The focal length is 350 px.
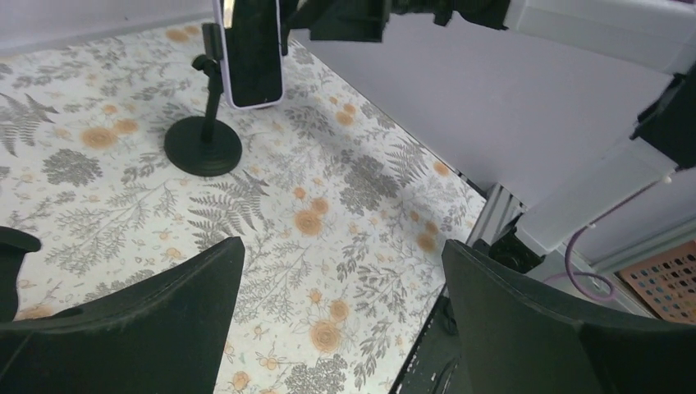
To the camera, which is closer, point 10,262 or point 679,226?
point 10,262

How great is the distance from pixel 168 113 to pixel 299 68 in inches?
12.56

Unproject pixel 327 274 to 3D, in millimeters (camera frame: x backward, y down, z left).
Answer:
(-511, 107, 33)

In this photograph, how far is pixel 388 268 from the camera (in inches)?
22.16

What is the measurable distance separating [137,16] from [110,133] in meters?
0.289

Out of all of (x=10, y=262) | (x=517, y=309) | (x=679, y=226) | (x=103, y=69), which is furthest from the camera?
(x=679, y=226)

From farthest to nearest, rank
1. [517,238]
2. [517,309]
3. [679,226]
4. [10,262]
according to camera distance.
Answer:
[679,226]
[517,238]
[10,262]
[517,309]

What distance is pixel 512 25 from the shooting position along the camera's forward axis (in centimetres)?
39.0

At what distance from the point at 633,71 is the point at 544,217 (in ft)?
1.205

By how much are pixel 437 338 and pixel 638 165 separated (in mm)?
339

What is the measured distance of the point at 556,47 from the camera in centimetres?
64.5

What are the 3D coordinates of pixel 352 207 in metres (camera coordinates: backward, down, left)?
(-0.606, 0.011, -0.004)

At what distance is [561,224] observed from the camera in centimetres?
45.9

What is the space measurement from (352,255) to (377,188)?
16.1cm

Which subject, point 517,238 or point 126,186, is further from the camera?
point 517,238

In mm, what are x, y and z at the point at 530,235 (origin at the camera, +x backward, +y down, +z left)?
(-489, 48, -252)

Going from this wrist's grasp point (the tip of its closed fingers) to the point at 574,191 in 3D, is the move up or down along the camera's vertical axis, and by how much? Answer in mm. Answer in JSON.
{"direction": "up", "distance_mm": 30}

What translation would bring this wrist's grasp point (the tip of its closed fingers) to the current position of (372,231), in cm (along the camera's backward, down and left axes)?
(-44.4, 3.4, -4.0)

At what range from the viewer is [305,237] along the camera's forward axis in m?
0.532

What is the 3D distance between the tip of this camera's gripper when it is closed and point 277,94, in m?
0.331

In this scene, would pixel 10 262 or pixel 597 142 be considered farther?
pixel 597 142

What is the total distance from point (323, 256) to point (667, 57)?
17.64 inches

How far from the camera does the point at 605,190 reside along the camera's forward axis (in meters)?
0.407

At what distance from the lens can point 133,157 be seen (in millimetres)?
487

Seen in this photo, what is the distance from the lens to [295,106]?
27.30 inches

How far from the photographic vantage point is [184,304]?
9.4 cm

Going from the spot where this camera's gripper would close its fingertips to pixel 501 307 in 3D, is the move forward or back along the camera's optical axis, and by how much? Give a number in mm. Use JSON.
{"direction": "back", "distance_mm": 55}
